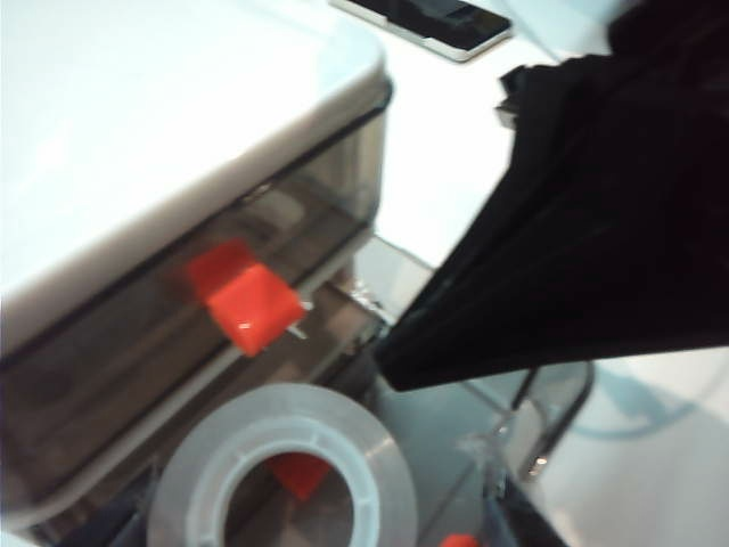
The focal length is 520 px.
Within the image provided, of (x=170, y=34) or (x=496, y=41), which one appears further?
(x=496, y=41)

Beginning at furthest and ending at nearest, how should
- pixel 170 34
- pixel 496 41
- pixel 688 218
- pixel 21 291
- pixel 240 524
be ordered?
pixel 496 41, pixel 240 524, pixel 170 34, pixel 688 218, pixel 21 291

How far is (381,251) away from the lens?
29.4 centimetres

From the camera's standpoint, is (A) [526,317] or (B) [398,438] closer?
(A) [526,317]

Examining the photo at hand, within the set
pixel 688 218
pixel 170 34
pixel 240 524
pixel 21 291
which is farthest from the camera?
pixel 240 524

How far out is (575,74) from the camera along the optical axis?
0.121 meters

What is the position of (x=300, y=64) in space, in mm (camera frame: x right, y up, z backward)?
(-17, 49, -121)

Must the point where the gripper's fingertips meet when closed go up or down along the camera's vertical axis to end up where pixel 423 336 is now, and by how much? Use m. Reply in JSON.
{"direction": "up", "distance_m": 0.023}

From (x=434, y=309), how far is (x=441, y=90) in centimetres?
32.2

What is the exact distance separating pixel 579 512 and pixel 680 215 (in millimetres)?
150

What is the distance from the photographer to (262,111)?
0.111 meters

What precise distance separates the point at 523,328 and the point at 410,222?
19.6 cm

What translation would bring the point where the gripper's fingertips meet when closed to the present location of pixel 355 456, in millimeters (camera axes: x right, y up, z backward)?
(6, 3, -4)

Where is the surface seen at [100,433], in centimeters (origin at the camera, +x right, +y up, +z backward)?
(-5.9, -3.4, -11.1)

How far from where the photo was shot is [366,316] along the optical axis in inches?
7.94

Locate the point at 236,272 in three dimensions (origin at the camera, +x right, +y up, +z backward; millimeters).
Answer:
(-31, 0, -117)

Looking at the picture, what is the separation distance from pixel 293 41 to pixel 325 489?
16.5 cm

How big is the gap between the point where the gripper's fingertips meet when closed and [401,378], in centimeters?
3.6

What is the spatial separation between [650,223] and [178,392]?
11.1cm

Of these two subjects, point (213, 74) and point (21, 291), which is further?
point (213, 74)

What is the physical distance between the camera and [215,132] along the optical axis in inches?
4.17

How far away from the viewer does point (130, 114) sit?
108mm

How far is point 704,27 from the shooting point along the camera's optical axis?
11.2 centimetres

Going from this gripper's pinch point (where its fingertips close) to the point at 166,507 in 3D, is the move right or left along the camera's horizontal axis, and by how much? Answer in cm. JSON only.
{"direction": "left", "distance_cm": 2.7}

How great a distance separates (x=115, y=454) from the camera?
115 millimetres

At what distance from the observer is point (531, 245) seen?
0.370ft

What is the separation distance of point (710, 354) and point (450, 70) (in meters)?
0.283
